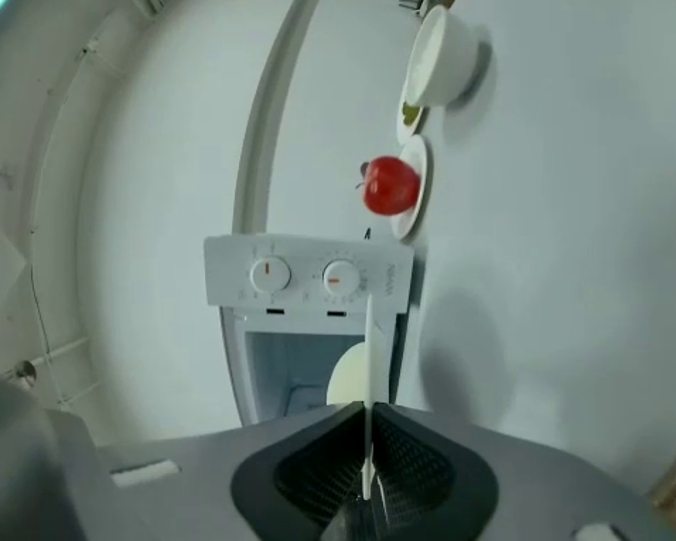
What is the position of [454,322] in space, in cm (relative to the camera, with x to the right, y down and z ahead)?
(10.2, 4.5, 16.5)

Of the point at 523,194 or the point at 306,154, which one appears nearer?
the point at 523,194

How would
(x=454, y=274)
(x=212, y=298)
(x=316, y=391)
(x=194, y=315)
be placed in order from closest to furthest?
(x=454, y=274)
(x=212, y=298)
(x=316, y=391)
(x=194, y=315)

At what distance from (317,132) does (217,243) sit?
1.44 m

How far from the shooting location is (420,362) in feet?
0.72

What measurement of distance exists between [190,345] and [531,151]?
5.639ft

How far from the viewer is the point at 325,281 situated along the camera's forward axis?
0.22m

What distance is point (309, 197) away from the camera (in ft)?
4.54

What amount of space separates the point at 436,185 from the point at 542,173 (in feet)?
0.49

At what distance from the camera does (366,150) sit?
4.471ft

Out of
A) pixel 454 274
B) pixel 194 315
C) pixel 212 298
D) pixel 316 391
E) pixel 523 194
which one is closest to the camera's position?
pixel 523 194

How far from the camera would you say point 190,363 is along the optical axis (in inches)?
50.53

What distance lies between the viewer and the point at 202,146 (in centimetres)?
121.1

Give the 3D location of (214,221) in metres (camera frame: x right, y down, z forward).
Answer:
(-0.744, -0.306, 1.240)

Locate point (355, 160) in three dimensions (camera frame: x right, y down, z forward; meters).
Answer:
(0.098, -0.735, 1.367)

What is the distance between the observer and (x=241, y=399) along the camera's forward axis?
0.29 m

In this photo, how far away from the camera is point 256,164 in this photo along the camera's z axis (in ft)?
4.50

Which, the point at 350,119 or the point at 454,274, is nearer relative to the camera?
the point at 454,274

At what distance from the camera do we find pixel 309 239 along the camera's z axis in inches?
9.18

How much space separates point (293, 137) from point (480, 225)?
1.55m

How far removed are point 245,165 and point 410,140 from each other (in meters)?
1.31

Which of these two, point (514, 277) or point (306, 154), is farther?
point (306, 154)

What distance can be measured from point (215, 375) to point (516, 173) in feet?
5.57
